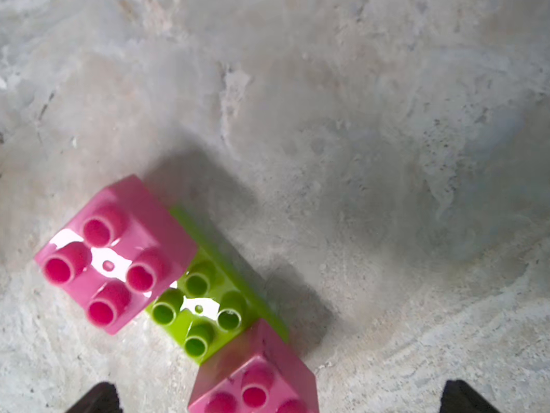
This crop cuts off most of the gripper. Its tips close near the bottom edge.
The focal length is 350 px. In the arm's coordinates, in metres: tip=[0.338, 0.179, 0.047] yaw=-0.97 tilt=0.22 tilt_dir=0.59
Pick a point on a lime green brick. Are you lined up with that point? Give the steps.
Lime green brick: pixel (211, 306)
Spot straight below the gripper: (276, 362)
Offset right in the image ~ -0.023 m
Offset up in the image ~ 0.009 m
Image right, in the arm's axes = (cos(yaw), sin(yaw)) = (cos(-0.97), sin(-0.97)) = (0.565, -0.825)
Image up, in the arm's axes = (-sin(yaw), cos(yaw)) = (0.825, 0.565)
Move = offset right * image right + offset up * image up = -0.023 * (0.565, -0.825) + 0.009 * (0.825, 0.565) = (-0.006, 0.024) m
New position = tip + move = (0.338, 0.179) + (-0.006, 0.024) = (0.332, 0.203) m
Distance to move = sqrt((-0.006)**2 + 0.024**2) = 0.025 m
Lined up (within 0.02 m)? 0.025 >= 0.02, so no
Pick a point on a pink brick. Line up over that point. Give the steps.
Pink brick: pixel (122, 250)
Spot straight below the gripper: (276, 362)
Offset right in the image ~ -0.044 m
Offset up in the image ~ 0.035 m
Image right, in the arm's axes = (cos(yaw), sin(yaw)) = (cos(-0.97), sin(-0.97)) = (0.565, -0.825)
Image up, in the arm's axes = (-sin(yaw), cos(yaw)) = (0.825, 0.565)
Move = offset right * image right + offset up * image up = -0.044 * (0.565, -0.825) + 0.035 * (0.825, 0.565) = (0.004, 0.056) m
New position = tip + move = (0.338, 0.179) + (0.004, 0.056) = (0.342, 0.235) m
Distance to move = sqrt(0.004**2 + 0.056**2) = 0.056 m
Lined up to begin with (within 0.02 m)? 0.056 >= 0.02, so no
